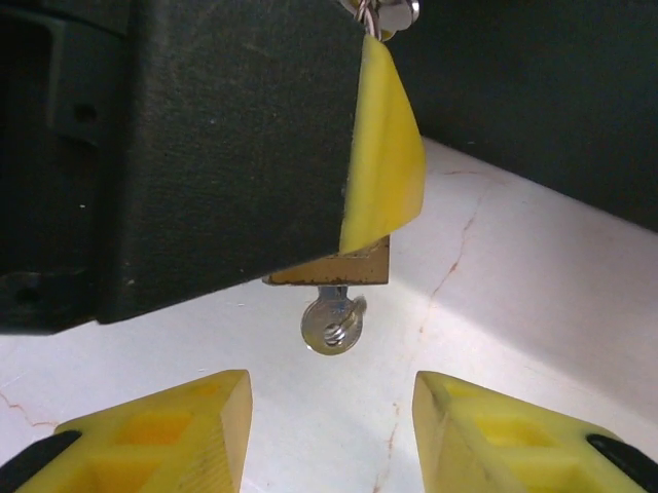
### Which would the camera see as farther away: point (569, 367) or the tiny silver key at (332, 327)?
point (569, 367)

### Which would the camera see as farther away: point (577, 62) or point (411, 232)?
point (411, 232)

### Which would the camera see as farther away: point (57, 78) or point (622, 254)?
point (622, 254)

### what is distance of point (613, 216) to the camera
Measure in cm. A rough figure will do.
13 cm

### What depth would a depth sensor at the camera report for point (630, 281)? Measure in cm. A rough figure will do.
12 cm

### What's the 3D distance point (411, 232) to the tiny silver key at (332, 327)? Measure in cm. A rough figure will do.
6 cm

